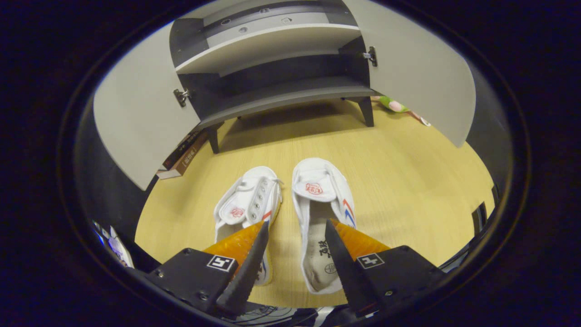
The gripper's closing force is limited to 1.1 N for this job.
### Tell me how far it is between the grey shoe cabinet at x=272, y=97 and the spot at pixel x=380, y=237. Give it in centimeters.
I'd say 38.2 cm.

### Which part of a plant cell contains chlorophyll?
The chloroplast

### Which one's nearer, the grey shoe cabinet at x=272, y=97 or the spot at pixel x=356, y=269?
The spot at pixel x=356, y=269.

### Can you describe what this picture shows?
A gripper with two fingers reaches toward a pair of white shoes on a light wooden surface, in front of a small cabinet with its doors open.

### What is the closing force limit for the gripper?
The closing force limit is 1.1 N.

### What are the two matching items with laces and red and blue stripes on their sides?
A pair of shoes

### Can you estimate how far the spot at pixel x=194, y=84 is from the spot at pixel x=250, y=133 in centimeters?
It's about 26.7 cm.

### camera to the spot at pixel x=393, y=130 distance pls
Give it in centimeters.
About 31.4 cm from the camera.

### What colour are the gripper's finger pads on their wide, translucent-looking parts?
Orange

